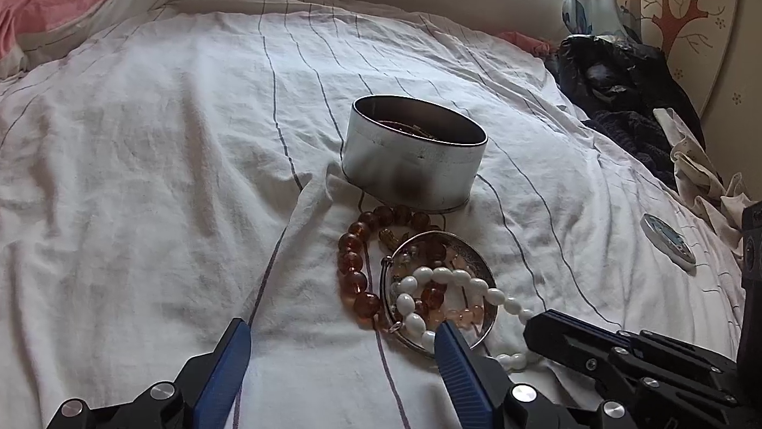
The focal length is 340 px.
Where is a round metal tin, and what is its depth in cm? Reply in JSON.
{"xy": [412, 152], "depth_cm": 18.9}
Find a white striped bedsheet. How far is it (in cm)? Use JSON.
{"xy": [124, 189], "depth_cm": 15.1}
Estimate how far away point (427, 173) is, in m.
0.196
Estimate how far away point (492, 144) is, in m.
0.303
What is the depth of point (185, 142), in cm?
18.4
